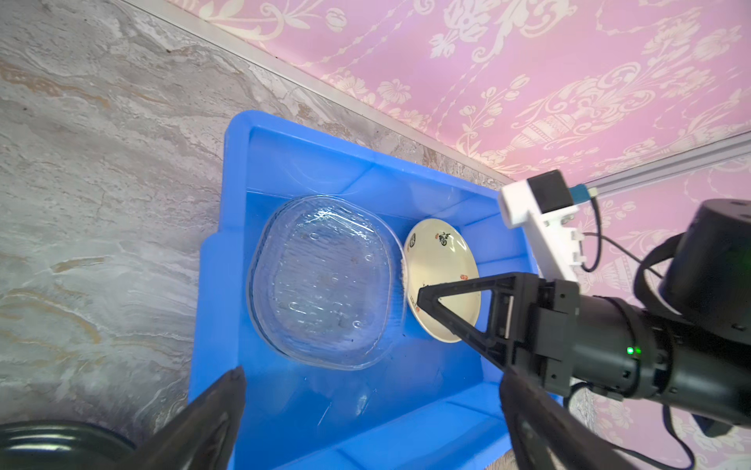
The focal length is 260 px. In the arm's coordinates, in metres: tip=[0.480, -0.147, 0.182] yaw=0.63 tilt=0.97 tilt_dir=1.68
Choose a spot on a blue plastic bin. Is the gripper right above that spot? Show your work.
Blue plastic bin: pixel (413, 412)
Spot straight below the gripper: (254, 352)
Error right in the image ≈ 0.172 m
Error up in the image ≈ -0.064 m
Image right, in the arm's axes = (cos(yaw), sin(yaw)) = (cos(0.63), sin(0.63)) = (0.808, 0.589)
Image up, in the arm's axes = (-sin(yaw), cos(yaw)) = (-0.589, 0.808)
Move = error right · image right + error up · image up = 0.172 · (0.808, 0.589) + (-0.064) · (-0.589, 0.808) = (0.177, 0.050) m
Target = tip + move = (0.480, -0.147) + (0.177, 0.050) = (0.657, -0.097) m
Distance to move = √(0.177² + 0.050²) = 0.184 m
Lined up (within 0.02 m)? 0.184 ≥ 0.02, so no
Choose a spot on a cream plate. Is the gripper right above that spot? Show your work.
Cream plate: pixel (439, 258)
Spot straight below the gripper: (254, 352)
Error right in the image ≈ 0.231 m
Error up in the image ≈ 0.105 m
Image right, in the arm's axes = (cos(yaw), sin(yaw)) = (cos(0.63), sin(0.63)) = (0.808, 0.589)
Image up, in the arm's axes = (-sin(yaw), cos(yaw)) = (-0.589, 0.808)
Move = error right · image right + error up · image up = 0.231 · (0.808, 0.589) + 0.105 · (-0.589, 0.808) = (0.125, 0.221) m
Target = tip + move = (0.480, -0.147) + (0.125, 0.221) = (0.605, 0.074) m
Distance to move = √(0.125² + 0.221²) = 0.254 m
Lined up (within 0.02 m)? 0.254 ≥ 0.02, so no
